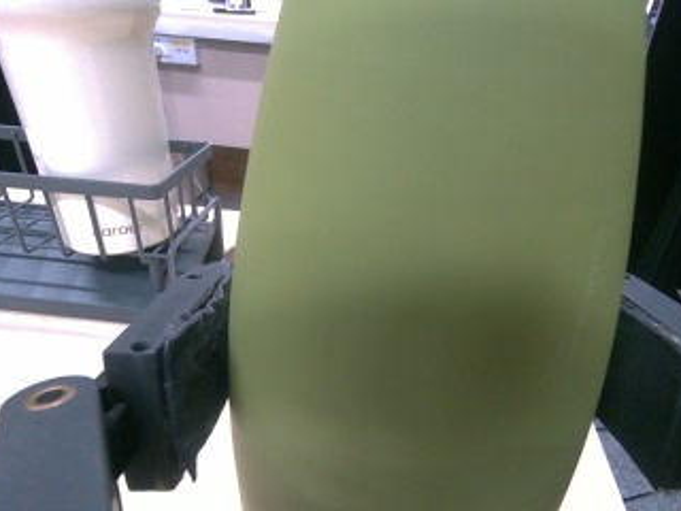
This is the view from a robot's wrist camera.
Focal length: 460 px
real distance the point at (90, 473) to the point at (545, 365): 56 mm
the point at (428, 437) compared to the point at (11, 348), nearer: The point at (428, 437)
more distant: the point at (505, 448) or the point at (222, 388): The point at (222, 388)
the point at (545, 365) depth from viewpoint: 61 mm
